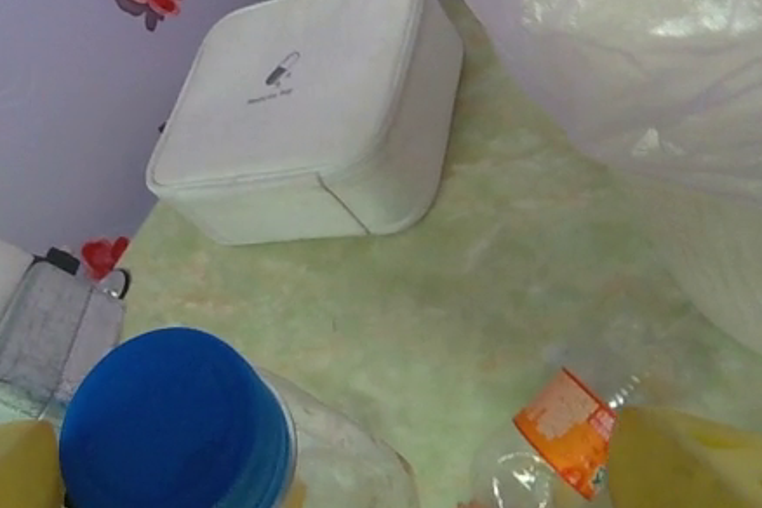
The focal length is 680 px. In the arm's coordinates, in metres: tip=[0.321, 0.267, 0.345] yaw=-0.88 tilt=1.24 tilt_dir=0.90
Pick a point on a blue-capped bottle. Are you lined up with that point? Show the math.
Blue-capped bottle: pixel (218, 484)
Where the gripper would land, going straight down: below the picture
Offset right in the picture ≈ -0.013 m
Offset up in the picture ≈ -0.005 m (measured parallel to the ground, though from here the point appears above the landing spot)
Picture right, in the arm's axes = (cos(yaw), sin(yaw)) = (cos(-0.88), sin(-0.88)) = (0.637, -0.771)
Picture up, in the arm's axes = (-sin(yaw), cos(yaw)) = (0.771, 0.637)
Move = offset right × picture right + offset up × picture up = -0.013 × (0.637, -0.771) + (-0.005) × (0.771, 0.637) = (-0.012, 0.007) m
New position = tip + move = (0.321, 0.267) + (-0.012, 0.007) = (0.309, 0.274) m
Distance to move = √((-0.012)² + 0.007²) = 0.014 m
Lined up (within 0.02 m)? 0.014 < 0.02, so yes
